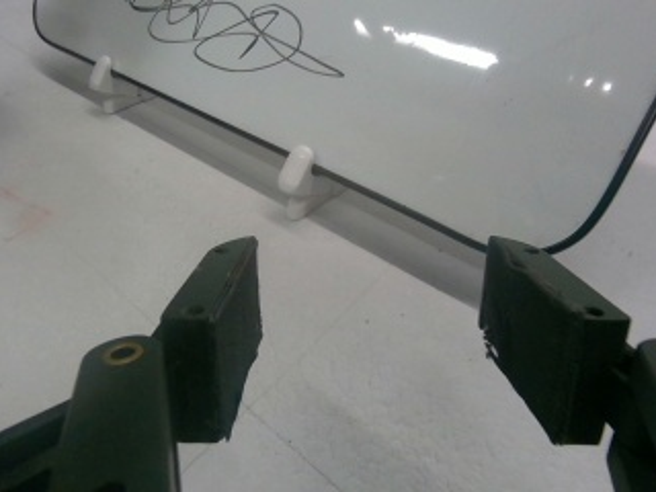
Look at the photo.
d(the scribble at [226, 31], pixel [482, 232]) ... 171 mm
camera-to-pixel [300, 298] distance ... 188 mm
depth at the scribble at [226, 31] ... 237 mm
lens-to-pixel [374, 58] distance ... 194 mm
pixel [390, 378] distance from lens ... 161 mm
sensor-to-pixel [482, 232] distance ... 170 mm
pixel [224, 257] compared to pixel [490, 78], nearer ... pixel [224, 257]
